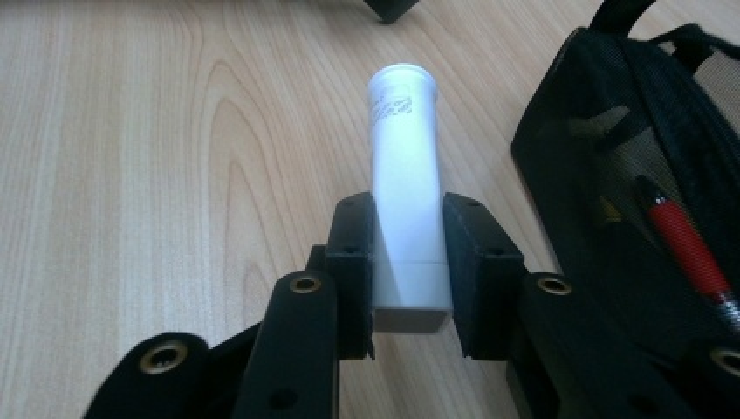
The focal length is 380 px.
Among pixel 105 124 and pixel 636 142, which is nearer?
pixel 636 142

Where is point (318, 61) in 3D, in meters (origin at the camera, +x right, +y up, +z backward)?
(-0.027, 0.079, -0.203)

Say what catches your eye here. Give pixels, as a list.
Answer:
- red pen (685, 240)
- pouch (611, 192)

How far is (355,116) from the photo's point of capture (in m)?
0.18

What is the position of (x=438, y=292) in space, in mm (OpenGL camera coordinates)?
(16, -20, -89)

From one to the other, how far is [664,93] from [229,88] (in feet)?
0.57

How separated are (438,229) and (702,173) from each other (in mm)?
60

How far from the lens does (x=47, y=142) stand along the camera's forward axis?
0.17m

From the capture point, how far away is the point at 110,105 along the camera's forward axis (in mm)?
178

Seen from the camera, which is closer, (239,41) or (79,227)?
(79,227)

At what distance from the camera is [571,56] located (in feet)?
0.41

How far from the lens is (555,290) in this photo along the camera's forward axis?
7.1 cm

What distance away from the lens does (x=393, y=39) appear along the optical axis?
0.22m

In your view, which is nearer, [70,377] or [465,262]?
[465,262]

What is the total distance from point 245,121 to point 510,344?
150 millimetres

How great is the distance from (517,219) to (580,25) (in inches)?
6.22

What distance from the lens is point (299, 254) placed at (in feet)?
0.48

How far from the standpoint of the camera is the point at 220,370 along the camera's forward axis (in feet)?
0.21
